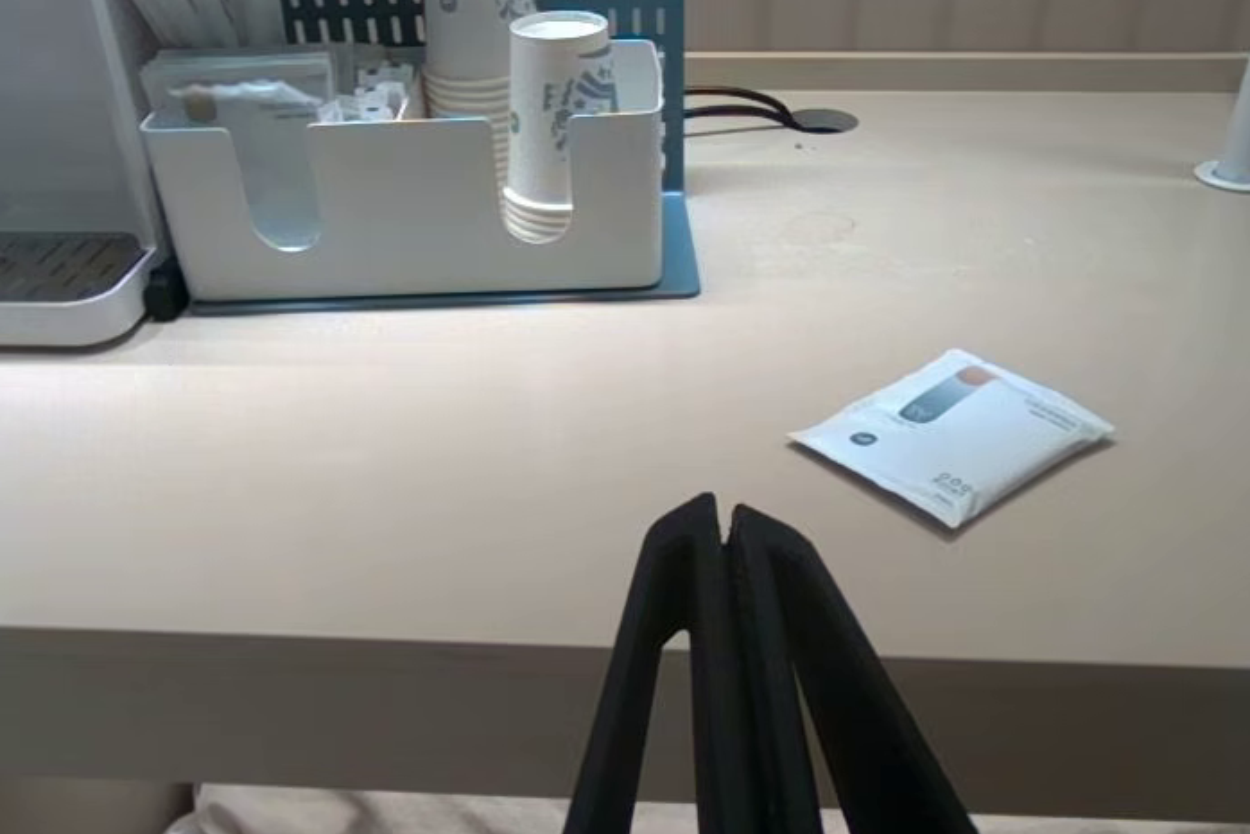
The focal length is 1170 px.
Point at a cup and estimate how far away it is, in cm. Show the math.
Location: (562, 42)
Endpoints: (510, 106), (614, 110)
Size in the image = √((614 - 510)² + (110 - 106)²) = 104 px
Physical size ≈ 5.6 cm
Depth = focal length · physical size / size in the image = 1170 · 5.6 / 104 = 63.0 cm
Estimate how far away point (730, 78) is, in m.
0.95
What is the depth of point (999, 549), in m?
0.49
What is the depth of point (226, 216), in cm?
63.9
